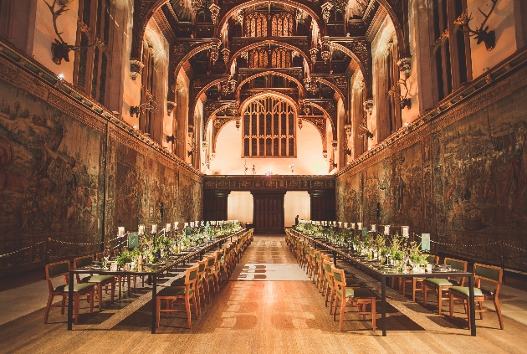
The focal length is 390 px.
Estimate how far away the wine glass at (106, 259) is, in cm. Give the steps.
Opposite edges: (106, 249), (105, 268)
Real span ≈ 31.3 cm
Span in the image = √((106 - 105)² + (268 - 249)²) = 19 px
Distance from the camera = focal length · real span / span in the image = 390 · 31.3 / 19 = 642.5 cm
